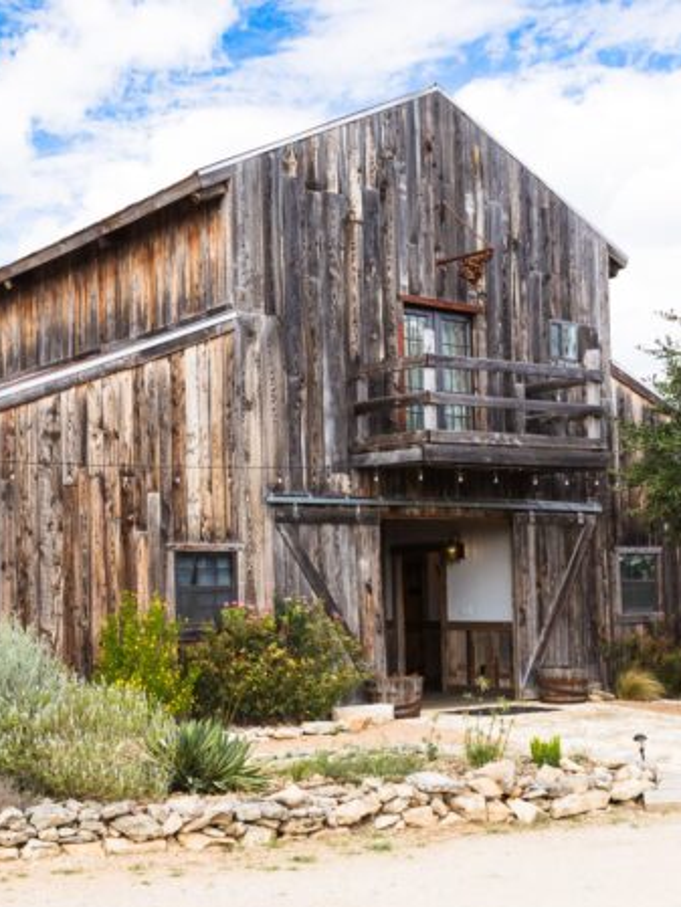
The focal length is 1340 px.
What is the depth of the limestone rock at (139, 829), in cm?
978.1
